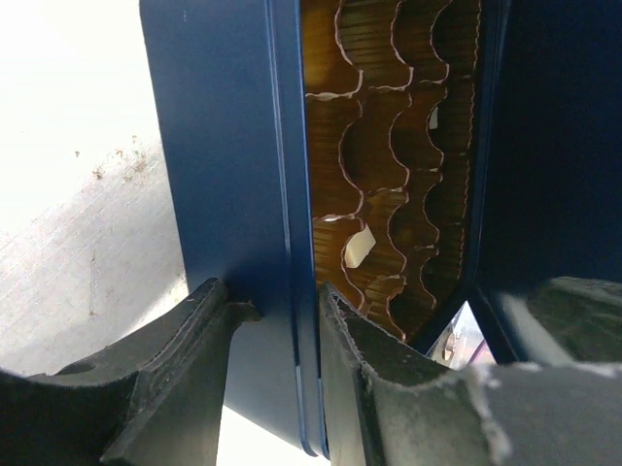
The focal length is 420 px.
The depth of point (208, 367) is 105 mm.
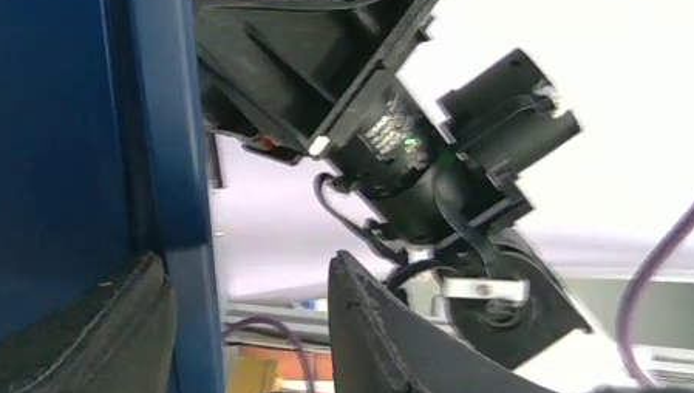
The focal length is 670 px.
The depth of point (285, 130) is 280 mm.
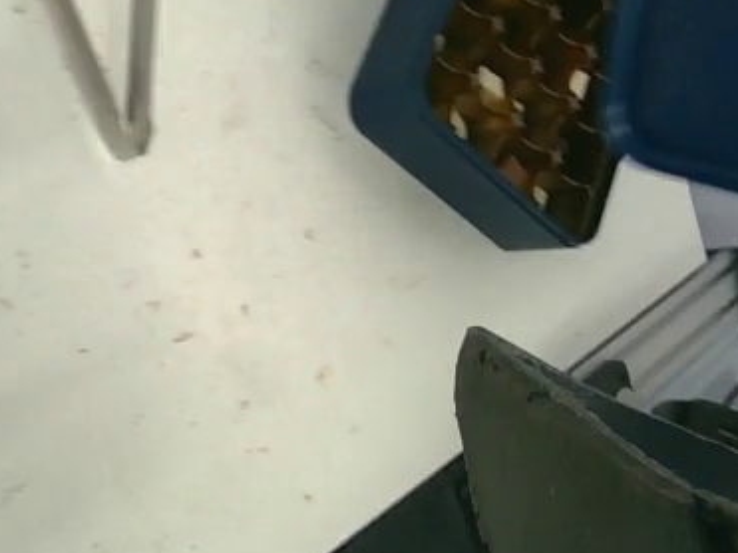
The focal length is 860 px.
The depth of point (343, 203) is 524 mm.
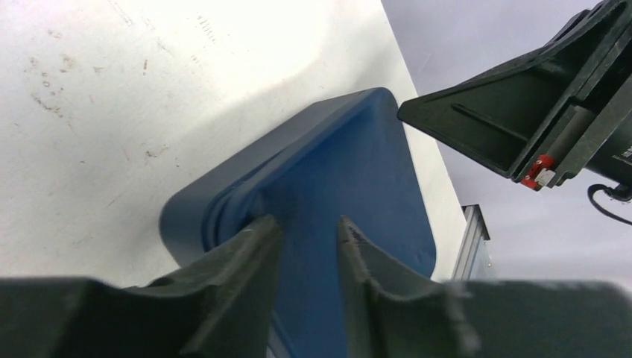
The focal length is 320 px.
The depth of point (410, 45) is 437 mm.
